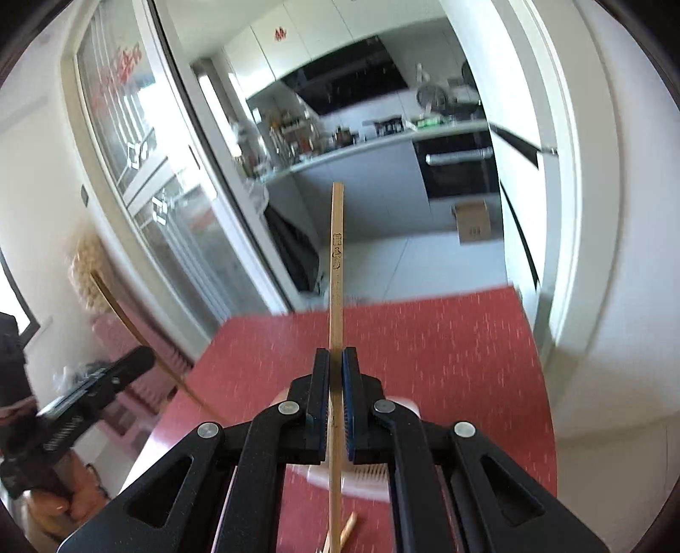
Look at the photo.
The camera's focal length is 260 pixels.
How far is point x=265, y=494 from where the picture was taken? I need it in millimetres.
42
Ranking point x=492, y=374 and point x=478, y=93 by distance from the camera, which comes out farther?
point x=478, y=93
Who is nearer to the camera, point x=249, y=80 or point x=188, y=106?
point x=188, y=106
